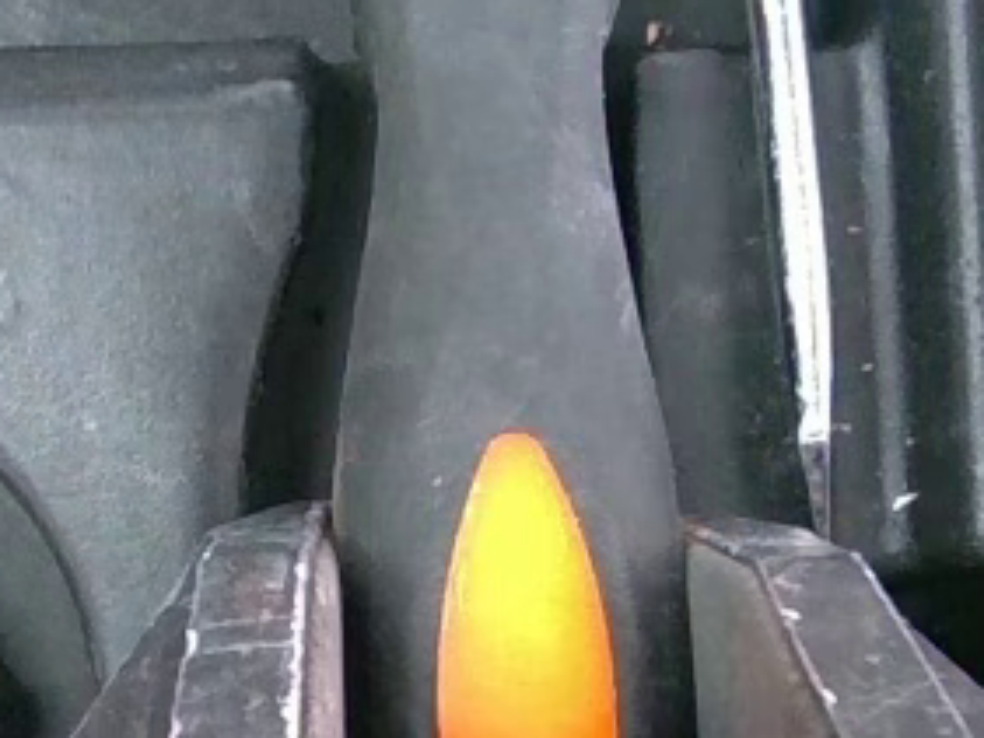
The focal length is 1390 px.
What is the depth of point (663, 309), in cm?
11.9
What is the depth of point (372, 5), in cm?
9.4
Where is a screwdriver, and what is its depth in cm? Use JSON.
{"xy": [477, 204], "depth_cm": 9.2}
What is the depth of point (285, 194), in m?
0.105
